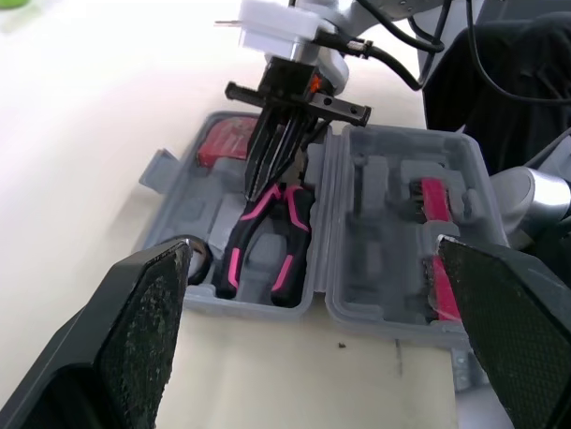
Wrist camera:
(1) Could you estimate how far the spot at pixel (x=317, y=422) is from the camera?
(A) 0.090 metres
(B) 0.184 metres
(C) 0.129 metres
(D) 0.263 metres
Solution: B
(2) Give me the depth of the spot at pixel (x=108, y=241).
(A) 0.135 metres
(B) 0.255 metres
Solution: B
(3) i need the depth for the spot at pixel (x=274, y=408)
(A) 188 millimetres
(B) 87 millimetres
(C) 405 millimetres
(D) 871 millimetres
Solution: A
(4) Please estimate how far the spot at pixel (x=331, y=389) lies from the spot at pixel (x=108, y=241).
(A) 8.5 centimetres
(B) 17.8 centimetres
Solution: B
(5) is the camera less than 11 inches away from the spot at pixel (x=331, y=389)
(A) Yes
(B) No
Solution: A
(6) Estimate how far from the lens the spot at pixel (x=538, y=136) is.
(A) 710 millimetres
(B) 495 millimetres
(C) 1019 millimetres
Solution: A
